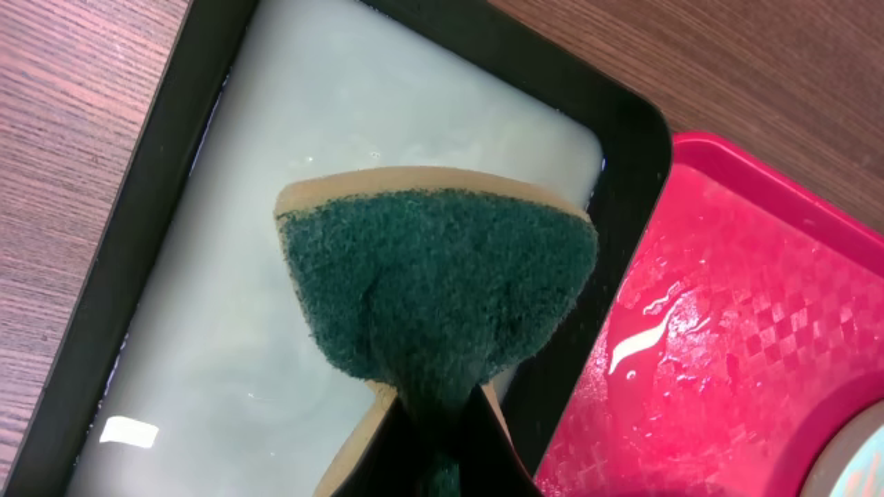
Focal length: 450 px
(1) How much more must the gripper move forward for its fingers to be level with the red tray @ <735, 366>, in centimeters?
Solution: 13.9 centimeters.
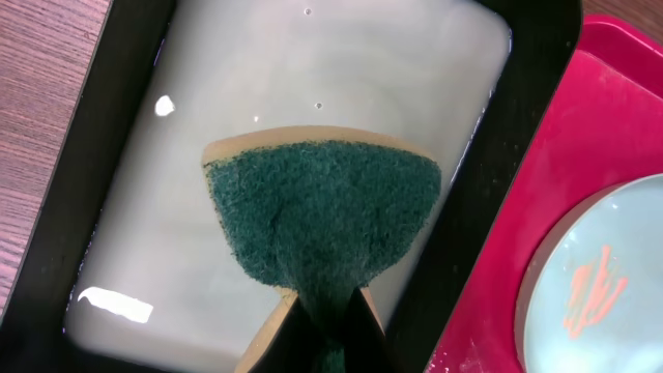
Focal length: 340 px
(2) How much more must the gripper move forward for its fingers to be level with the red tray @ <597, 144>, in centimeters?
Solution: 13.5 centimeters.
